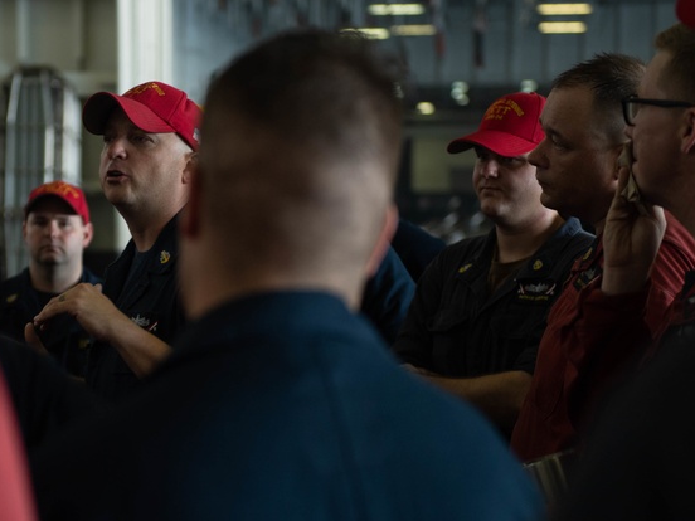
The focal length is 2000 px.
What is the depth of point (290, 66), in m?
2.422
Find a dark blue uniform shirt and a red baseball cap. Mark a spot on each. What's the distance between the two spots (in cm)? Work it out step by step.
Dark blue uniform shirt: at (139, 306), depth ≈ 379.7 cm
Red baseball cap: at (147, 111), depth ≈ 400.4 cm
Offset in the image plane ≈ 39.1 cm
Depth offset = 400.4 - 379.7 = 20.7 cm
Distance = sqrt(offset in the image plane^2 + depth offset^2) = sqrt(39.1^2 + 20.7^2) = 44.2 cm
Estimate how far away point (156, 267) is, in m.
3.813
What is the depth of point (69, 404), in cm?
285.1
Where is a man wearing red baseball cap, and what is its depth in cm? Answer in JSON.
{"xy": [494, 272], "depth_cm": 396.3}
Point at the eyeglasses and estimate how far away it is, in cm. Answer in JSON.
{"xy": [659, 103], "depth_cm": 325.1}
